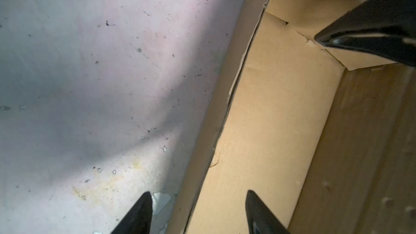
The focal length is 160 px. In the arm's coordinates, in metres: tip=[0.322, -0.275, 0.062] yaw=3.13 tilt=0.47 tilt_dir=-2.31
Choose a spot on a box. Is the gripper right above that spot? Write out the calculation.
Box: at (269, 124)
Going straight down, the gripper lands at: (177, 161)
Gap right in the picture ≈ 0.100 m
Gap up in the picture ≈ 0.025 m
Picture right, in the arm's axes = (cos(yaw), sin(yaw)) = (cos(3.13), sin(3.13)) = (-1.000, 0.012)
Picture up, in the arm's axes = (-sin(yaw), cos(yaw)) = (-0.012, -1.000)
Move = gap right × picture right + gap up × picture up = 0.100 × (-1.000, 0.012) + 0.025 × (-0.012, -1.000) = (-0.100, -0.024) m
Target = tip + move = (0.322, -0.275) + (-0.100, -0.024) = (0.222, -0.299) m
Length of the move = √((-0.100)² + (-0.024)²) = 0.103 m
Lined up (within 0.02 m)? 0.103 ≥ 0.02, so no
